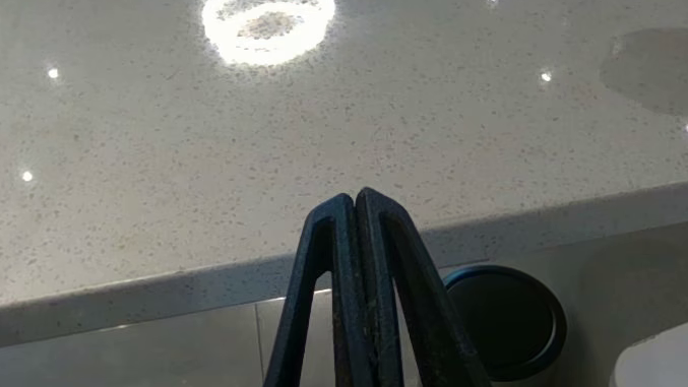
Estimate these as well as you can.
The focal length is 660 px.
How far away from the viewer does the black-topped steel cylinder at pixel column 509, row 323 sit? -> 36.3 inches
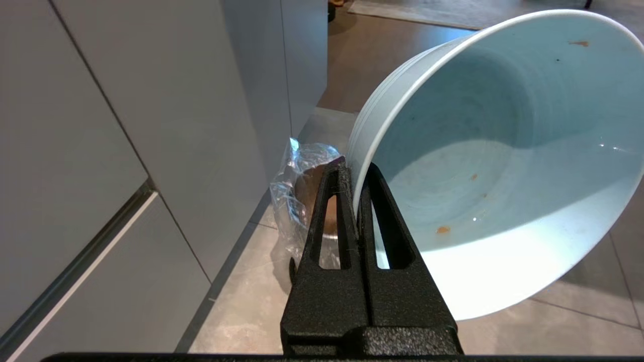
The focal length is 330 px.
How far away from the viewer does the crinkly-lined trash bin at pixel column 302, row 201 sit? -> 26.0 inches
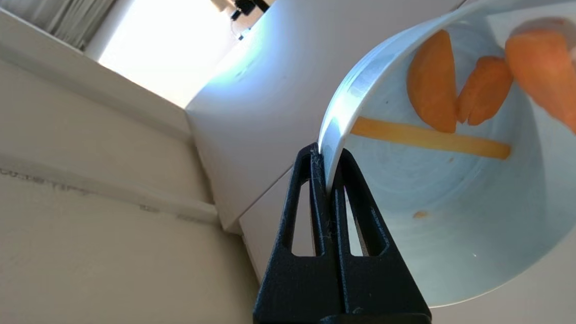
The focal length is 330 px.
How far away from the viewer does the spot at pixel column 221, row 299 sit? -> 17.9 inches
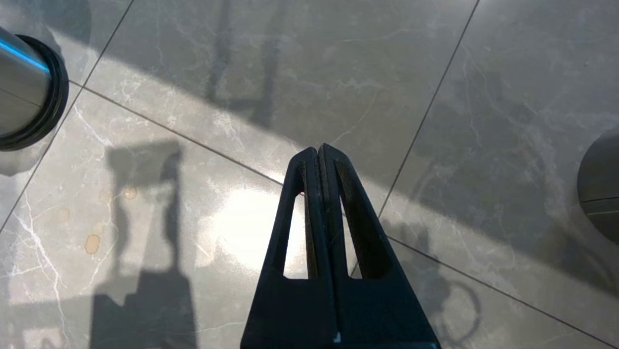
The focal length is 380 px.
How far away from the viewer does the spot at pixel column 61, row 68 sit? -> 26.2 inches
